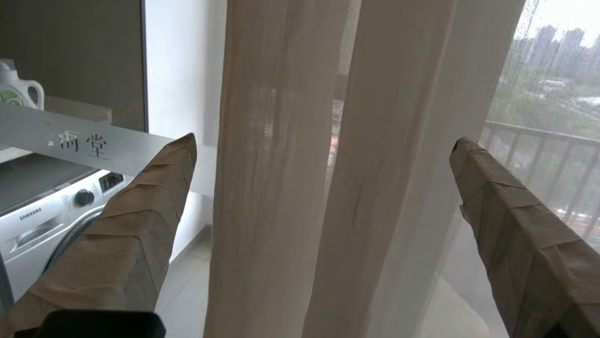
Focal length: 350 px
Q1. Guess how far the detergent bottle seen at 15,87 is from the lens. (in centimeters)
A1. roughly 128.1 cm

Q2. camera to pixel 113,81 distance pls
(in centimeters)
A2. roughly 149.0 cm

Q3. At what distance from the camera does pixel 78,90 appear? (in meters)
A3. roughly 1.540 m

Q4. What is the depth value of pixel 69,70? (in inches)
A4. roughly 59.7 in

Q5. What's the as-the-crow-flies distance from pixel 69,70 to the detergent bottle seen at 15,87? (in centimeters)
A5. roughly 27.3 cm

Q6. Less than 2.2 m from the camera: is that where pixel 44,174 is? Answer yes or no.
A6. yes

